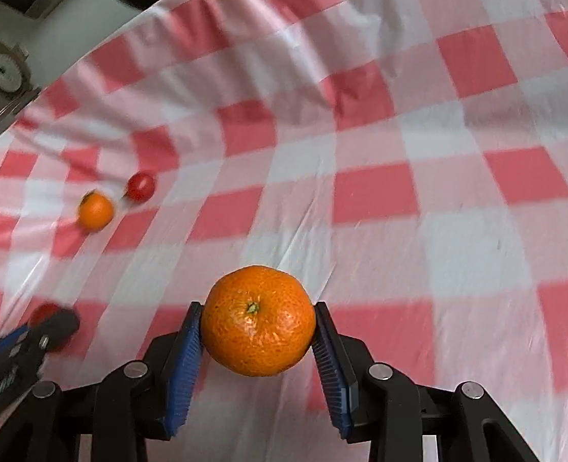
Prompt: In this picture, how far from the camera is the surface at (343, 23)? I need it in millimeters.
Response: About 203 mm.

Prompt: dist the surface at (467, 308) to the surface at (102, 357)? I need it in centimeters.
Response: Best guess: 21.8 cm.

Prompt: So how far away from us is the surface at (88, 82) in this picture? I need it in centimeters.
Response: Somewhere near 26.9 cm.

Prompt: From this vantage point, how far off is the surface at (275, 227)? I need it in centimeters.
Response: About 20.7 cm from the camera.

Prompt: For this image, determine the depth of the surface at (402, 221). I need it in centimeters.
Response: It's about 17.2 cm away.

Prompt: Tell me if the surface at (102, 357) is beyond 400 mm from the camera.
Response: nope

